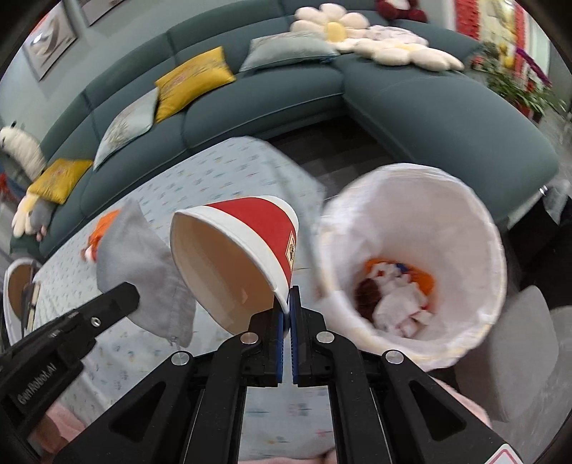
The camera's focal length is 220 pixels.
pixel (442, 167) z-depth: 414 millimeters
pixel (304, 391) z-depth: 189 millimeters
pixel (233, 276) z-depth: 135 millimeters
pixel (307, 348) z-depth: 76 millimeters
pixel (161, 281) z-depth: 139 millimeters
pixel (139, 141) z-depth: 769 millimeters
